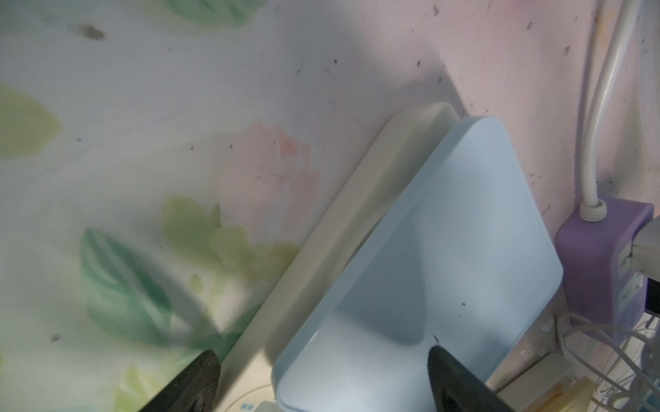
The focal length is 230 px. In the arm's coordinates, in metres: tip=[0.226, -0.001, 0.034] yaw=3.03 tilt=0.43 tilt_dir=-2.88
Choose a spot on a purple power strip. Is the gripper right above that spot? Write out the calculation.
Purple power strip: pixel (590, 239)
Where the gripper would land: (322, 351)
Error right in the picture: about 0.212 m
Error up in the picture: about 0.013 m
Picture right, in the arm's axes = (cos(yaw), sin(yaw)) = (cos(3.03), sin(3.03)) = (-0.994, 0.111)
Picture up, in the arm's axes = (-sin(yaw), cos(yaw)) = (-0.111, -0.994)
Move = error right * picture right + error up * picture up = 0.212 * (-0.994, 0.111) + 0.013 * (-0.111, -0.994) = (-0.212, 0.011) m
Target = tip + move = (0.226, -0.001) + (-0.212, 0.011) = (0.014, 0.010) m
Length of the move = sqrt((-0.212)^2 + 0.011^2) = 0.212 m
Lined up (within 0.02 m)? 0.212 >= 0.02, so no
